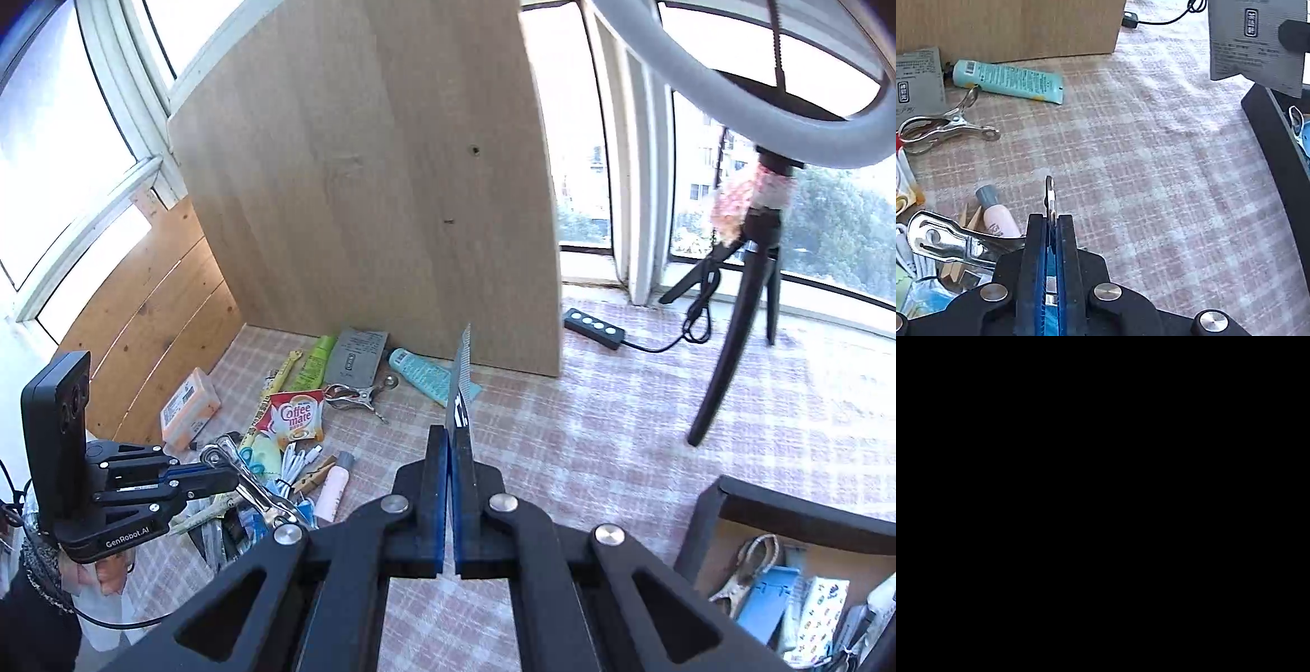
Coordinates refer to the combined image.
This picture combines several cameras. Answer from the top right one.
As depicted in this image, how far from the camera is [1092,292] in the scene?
8.3 centimetres

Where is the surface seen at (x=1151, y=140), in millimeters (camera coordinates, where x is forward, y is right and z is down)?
(324, 47, -26)

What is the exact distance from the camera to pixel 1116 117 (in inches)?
12.77

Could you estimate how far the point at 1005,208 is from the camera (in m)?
0.235

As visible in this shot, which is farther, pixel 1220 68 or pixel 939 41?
pixel 939 41

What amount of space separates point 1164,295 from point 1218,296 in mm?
54

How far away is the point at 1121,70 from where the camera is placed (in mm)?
358

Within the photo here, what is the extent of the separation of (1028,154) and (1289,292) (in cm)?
28.8

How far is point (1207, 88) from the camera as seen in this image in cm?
39.0

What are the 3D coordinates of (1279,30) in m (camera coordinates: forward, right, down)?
(0.179, 0.113, -0.081)

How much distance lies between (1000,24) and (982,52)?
0.033 metres

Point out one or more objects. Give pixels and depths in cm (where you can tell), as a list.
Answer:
- teal tube [1008, 81]: 29.1 cm
- smaller metal clip [946, 126]: 24.4 cm
- large silver metal clip [946, 240]
- black container [1296, 204]: 32.2 cm

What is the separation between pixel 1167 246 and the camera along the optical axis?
276 millimetres

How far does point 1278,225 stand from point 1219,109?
14.9 cm

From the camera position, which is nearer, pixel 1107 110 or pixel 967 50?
pixel 967 50

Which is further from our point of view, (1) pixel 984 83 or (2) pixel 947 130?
(1) pixel 984 83

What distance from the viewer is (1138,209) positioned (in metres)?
0.284

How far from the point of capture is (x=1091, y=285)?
88 millimetres
